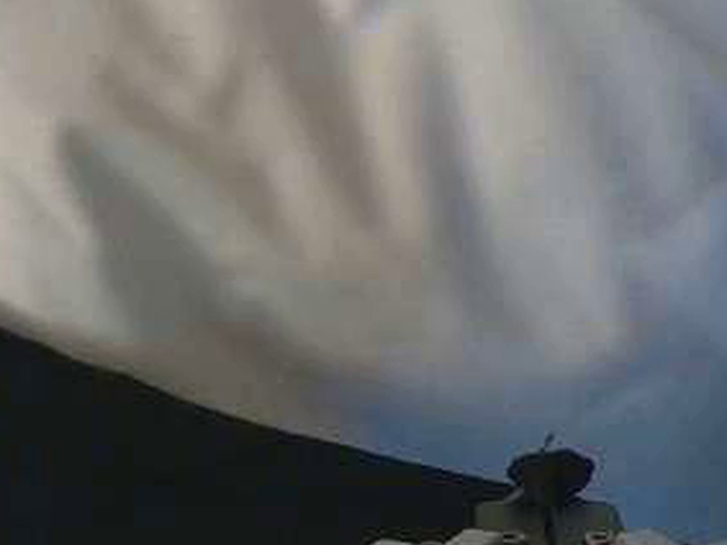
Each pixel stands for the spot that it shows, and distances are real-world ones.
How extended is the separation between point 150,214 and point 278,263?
1.51 inches

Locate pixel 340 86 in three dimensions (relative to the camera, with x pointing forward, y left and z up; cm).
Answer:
(30.0, 0.6, 5.5)

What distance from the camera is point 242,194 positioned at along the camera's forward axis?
0.978ft

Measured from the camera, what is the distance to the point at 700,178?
11.68 inches

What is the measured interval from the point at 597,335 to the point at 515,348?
26 millimetres

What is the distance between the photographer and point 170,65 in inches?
11.84

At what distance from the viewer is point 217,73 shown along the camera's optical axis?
300mm

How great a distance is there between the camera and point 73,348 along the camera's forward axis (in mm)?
295

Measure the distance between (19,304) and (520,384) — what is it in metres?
0.15

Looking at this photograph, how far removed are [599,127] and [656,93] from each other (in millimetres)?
20

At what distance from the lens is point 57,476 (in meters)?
0.28

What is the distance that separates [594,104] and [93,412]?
169mm

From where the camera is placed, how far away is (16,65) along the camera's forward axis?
308mm

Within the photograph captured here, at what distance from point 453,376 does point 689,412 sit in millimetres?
81

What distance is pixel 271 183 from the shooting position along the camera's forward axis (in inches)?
11.75

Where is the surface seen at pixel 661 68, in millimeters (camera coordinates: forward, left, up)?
(293, -89, 61)

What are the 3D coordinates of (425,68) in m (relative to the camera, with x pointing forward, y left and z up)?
(0.299, -0.019, 0.061)

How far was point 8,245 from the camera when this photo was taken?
29.4 centimetres
